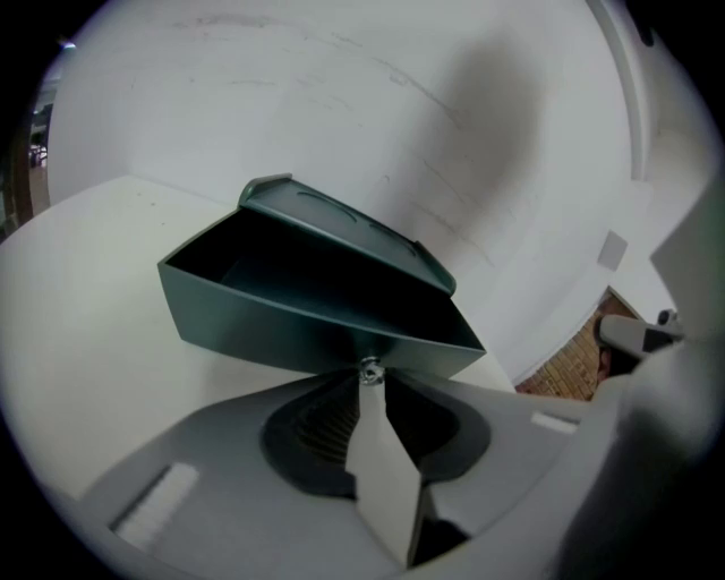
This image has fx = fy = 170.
If you measured straight from the spot at pixel <420, 148> to the spot at pixel <279, 203> with a ruler, what would you get, in cm? A rough figure will do. Leave out the unit.
22
Say which is nearer to the lens: the spot at pixel <467, 189> or the spot at pixel <279, 203>.
spot at pixel <279, 203>
Which is the more faraway one, the spot at pixel <329, 242> or the spot at pixel <363, 165>?
spot at pixel <363, 165>
Tell me how far it is between the spot at pixel <448, 289> and the spot at pixel <467, 189>. Report lengths in cm. A rough figure will do. Leave out the unit.
20
Which is farther from the spot the photo was taken from, the spot at pixel <385, 195> or the spot at pixel <448, 289>?
spot at pixel <385, 195>
How far back from the lens is the spot at pixel <420, 148>, in cm? A rough figure will do. Leave out the unit.
21
Any idea how far the spot at pixel <329, 242> is from the spot at pixel <385, 195>, in cm? A rough figure will do. Leave out the unit.
16
